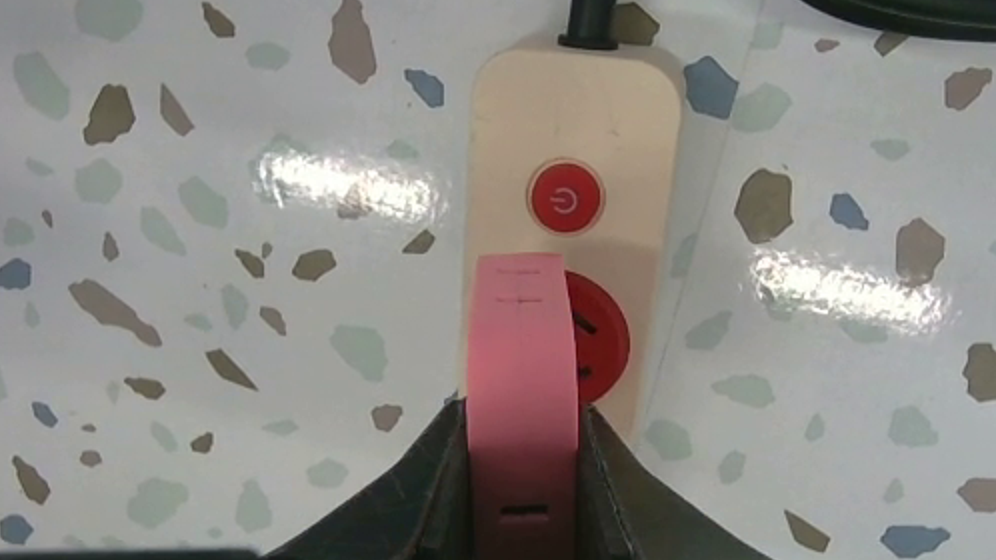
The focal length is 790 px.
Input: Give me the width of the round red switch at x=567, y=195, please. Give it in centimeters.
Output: 1.6 centimeters
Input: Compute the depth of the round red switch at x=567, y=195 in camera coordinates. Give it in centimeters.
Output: 17.4 centimeters
